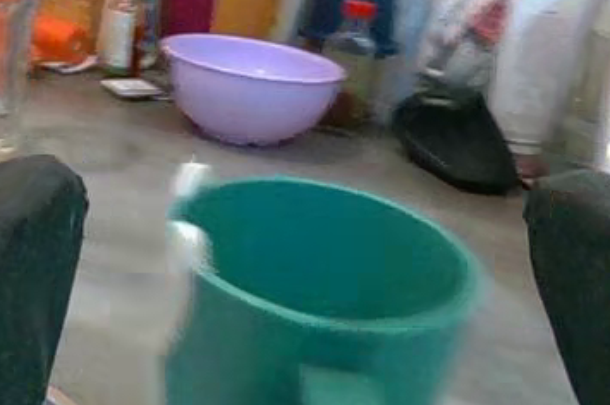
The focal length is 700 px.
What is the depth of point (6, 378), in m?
0.071
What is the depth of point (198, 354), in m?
0.158
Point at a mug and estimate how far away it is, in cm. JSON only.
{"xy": [318, 378], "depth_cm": 14.6}
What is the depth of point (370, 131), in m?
0.604
